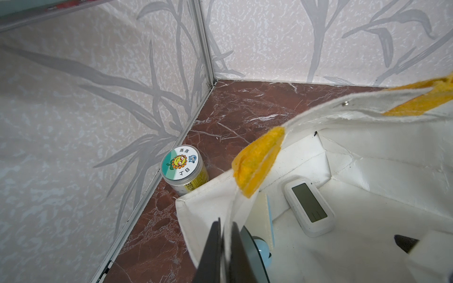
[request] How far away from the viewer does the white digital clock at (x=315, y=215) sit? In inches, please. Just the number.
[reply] 10.5
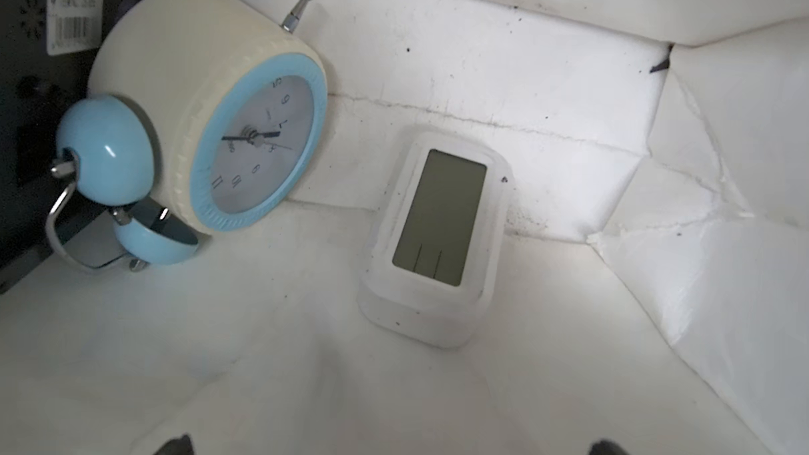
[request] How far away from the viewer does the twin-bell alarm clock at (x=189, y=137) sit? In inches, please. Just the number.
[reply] 5.8
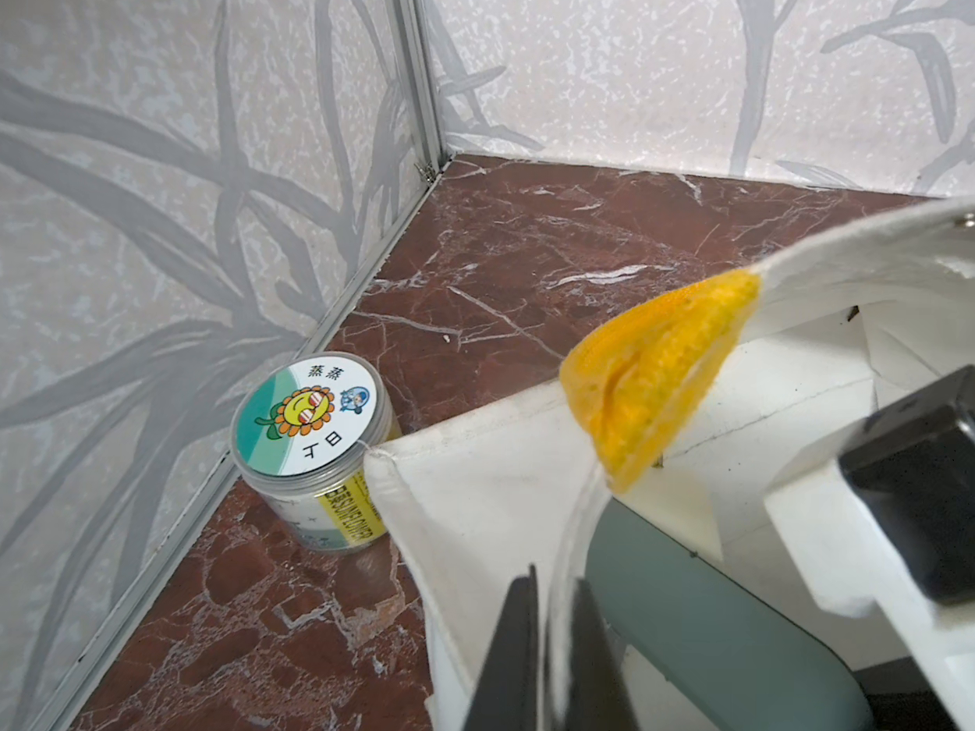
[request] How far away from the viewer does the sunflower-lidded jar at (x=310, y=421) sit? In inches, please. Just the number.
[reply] 11.2
